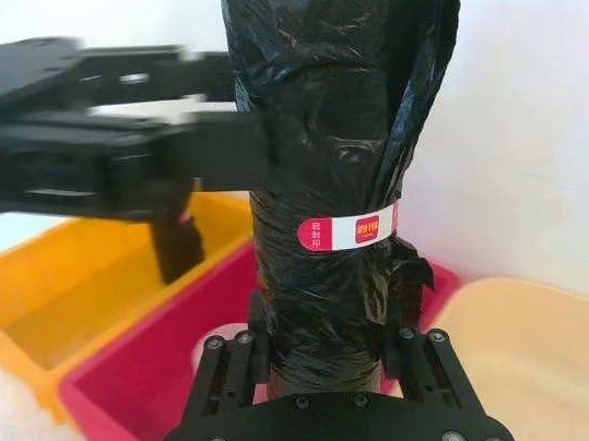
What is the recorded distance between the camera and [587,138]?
0.862 feet

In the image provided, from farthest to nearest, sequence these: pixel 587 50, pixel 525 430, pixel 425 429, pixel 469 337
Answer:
pixel 469 337 > pixel 525 430 > pixel 587 50 > pixel 425 429

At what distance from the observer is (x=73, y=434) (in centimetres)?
31.9

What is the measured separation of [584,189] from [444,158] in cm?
9.4

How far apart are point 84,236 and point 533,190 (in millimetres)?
414

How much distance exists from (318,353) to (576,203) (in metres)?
0.235

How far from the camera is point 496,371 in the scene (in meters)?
0.342

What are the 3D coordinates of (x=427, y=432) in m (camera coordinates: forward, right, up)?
(0.101, 0.031, -0.050)

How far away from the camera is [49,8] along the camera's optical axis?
0.527m

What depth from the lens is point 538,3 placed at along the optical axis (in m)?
0.246

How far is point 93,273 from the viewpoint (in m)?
0.467

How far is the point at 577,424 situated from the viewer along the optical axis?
30.4 cm

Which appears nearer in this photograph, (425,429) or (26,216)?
(425,429)

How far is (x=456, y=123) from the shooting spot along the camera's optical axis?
30.6 centimetres

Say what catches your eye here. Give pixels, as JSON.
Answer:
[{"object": "red-and-white sticker", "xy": [349, 231]}]

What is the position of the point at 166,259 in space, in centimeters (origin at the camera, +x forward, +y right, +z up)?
(42.8, -12.5, -3.8)

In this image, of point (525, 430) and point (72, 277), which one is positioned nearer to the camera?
point (525, 430)

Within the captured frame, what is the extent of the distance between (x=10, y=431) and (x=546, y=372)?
409mm
